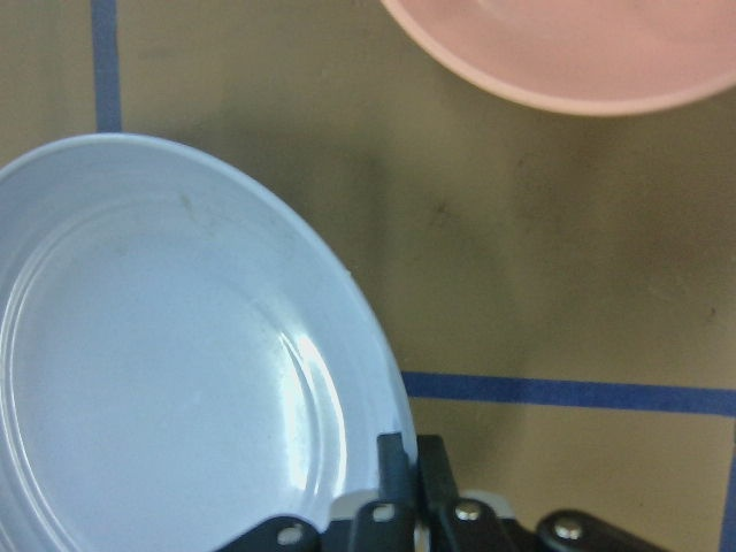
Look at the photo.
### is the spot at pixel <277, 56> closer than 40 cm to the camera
Yes

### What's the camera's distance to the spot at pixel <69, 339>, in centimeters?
21.6 cm

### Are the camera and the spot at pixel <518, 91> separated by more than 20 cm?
No

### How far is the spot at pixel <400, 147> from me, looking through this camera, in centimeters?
19.0 cm

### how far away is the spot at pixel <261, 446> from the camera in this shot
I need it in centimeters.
20.6 cm

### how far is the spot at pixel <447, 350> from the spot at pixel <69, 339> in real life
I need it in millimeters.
152 mm

